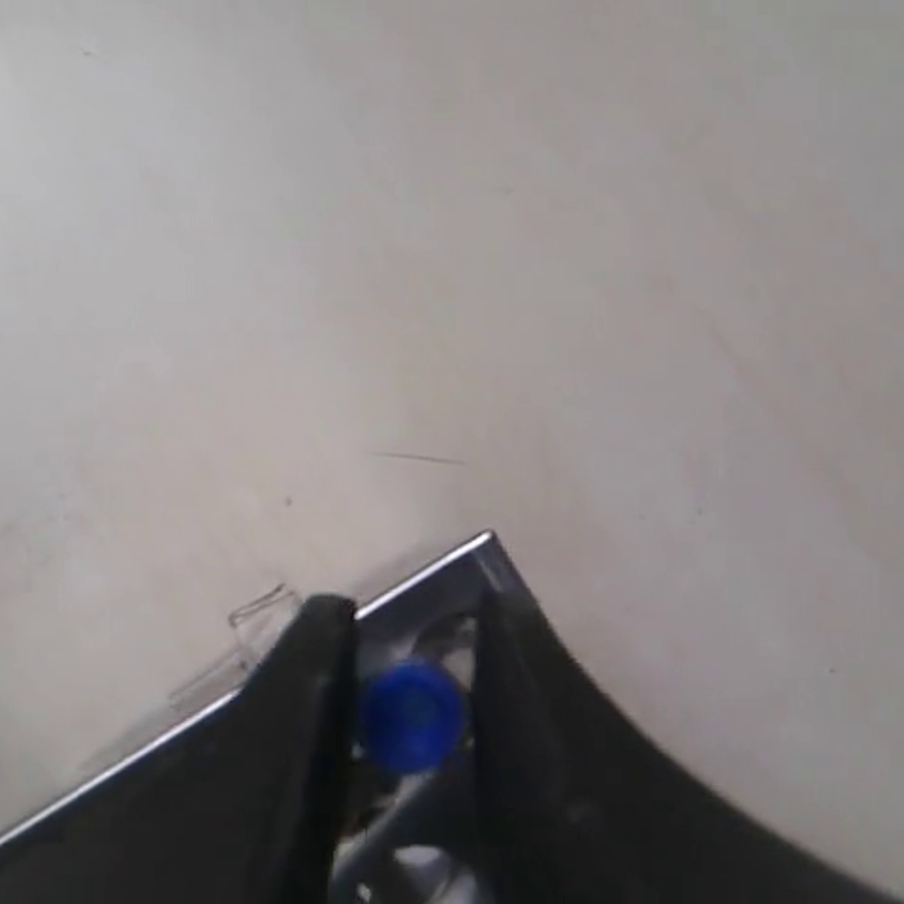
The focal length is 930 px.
<question>How do I get my jaws over to the blue cap at x=411, y=707? Need all three directions.</question>
<answer>Left 0.0 inches; down 0.2 inches; back 0.1 inches</answer>
